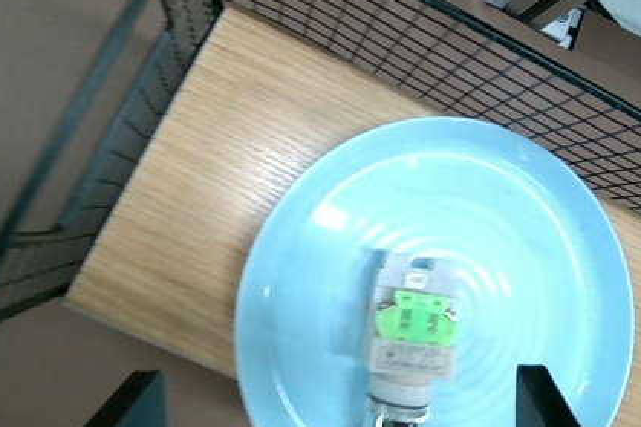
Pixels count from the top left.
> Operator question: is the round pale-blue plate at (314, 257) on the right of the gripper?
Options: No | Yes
No
